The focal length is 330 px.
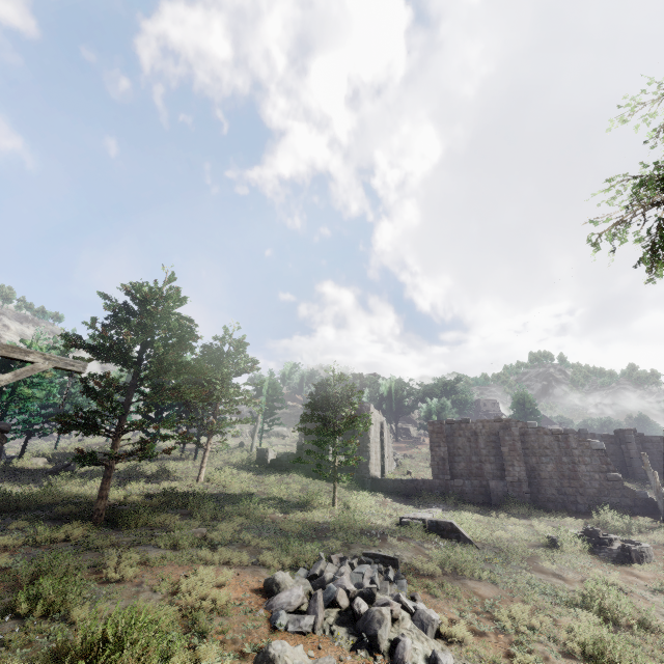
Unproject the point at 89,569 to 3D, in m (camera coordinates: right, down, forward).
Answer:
(-6.22, 6.09, 8.52)

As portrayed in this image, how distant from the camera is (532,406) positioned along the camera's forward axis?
45.8 m

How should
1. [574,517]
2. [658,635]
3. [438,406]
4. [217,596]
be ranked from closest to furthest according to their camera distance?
[217,596]
[658,635]
[574,517]
[438,406]

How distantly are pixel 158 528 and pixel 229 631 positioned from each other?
786 cm

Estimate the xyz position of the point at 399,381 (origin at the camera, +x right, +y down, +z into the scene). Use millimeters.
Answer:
(13970, 10131, 68250)

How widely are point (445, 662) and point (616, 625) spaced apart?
7004 mm

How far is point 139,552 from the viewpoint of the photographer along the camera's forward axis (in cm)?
916

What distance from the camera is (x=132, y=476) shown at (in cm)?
2302

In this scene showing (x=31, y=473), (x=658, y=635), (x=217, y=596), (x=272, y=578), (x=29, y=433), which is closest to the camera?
(x=217, y=596)

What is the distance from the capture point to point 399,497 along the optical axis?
24219 mm

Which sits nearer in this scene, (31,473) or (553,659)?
(553,659)

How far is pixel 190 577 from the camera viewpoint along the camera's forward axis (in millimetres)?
8383

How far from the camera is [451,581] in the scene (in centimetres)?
1049

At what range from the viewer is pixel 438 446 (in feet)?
84.6

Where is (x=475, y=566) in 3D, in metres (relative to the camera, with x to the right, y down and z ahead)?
(5.19, 8.49, 12.00)

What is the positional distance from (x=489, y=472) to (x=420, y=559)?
15.4m

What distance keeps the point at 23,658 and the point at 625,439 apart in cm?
3799

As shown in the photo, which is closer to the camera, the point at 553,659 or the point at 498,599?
the point at 553,659

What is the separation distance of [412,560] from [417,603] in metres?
2.42

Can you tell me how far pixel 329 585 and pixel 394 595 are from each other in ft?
7.06

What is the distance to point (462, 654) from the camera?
7.13 meters

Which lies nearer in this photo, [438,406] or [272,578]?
[272,578]

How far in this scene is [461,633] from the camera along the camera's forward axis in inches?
298
